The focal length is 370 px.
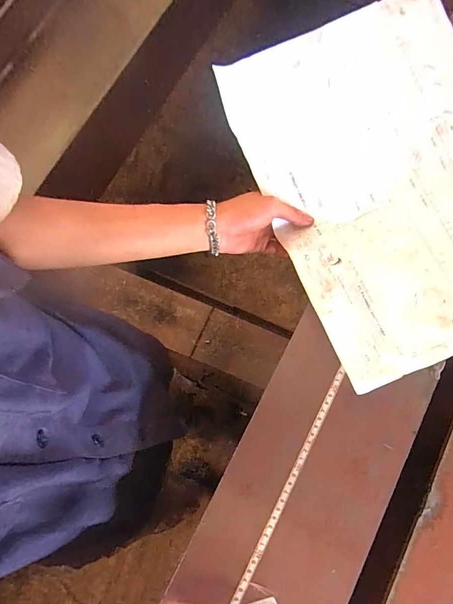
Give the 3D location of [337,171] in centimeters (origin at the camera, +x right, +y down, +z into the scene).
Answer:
(14.1, -15.7, 46.6)

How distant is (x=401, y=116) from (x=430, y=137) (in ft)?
0.14

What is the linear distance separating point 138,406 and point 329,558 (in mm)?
283

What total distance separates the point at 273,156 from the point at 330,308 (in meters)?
0.20

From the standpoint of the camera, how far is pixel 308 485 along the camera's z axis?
0.39m

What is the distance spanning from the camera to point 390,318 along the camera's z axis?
0.40 meters

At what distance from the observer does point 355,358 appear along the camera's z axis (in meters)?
0.40

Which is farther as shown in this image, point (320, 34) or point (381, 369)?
point (320, 34)

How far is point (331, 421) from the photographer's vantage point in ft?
1.33

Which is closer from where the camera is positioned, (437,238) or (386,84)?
(437,238)

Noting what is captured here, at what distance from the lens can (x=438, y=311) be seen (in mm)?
394

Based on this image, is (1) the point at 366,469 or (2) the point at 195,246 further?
(2) the point at 195,246

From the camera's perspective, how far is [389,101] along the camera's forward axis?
0.47 meters

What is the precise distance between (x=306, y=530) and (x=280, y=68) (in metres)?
0.53

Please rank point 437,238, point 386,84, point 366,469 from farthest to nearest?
point 386,84 → point 437,238 → point 366,469

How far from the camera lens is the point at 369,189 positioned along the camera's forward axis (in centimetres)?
46.0

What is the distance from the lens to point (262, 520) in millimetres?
388

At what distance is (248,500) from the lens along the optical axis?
40.3 cm

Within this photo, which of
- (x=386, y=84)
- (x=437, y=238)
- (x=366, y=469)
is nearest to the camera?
(x=366, y=469)

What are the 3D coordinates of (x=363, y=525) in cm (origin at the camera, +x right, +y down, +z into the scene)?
(15.1, 24.5, 35.4)

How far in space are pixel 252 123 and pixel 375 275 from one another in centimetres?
23.0

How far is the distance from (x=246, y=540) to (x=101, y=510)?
16.5cm

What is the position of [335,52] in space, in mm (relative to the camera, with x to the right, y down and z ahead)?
(135, -291, 471)
